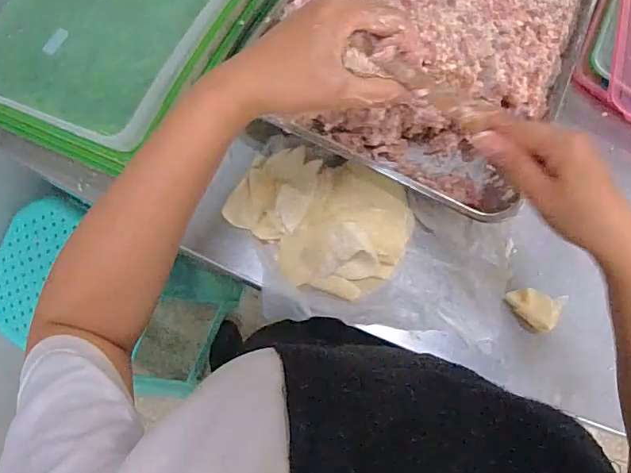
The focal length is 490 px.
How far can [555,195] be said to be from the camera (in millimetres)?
287

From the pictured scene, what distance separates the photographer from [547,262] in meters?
0.534

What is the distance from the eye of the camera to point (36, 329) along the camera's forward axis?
0.955ft

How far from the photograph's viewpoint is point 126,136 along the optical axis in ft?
1.233

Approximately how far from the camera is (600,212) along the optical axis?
27.3 cm

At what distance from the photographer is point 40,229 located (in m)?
0.774

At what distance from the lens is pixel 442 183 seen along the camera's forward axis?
0.513 metres

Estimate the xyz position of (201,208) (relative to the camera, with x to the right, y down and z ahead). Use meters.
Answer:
(-0.127, -0.031, 0.533)

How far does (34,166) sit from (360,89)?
48.3cm

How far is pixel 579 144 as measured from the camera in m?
0.277

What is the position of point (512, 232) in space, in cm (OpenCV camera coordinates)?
(22.8, -0.7, 53.6)

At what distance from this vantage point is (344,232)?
1.604 ft

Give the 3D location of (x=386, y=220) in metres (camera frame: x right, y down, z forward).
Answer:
(0.074, -0.017, 0.514)
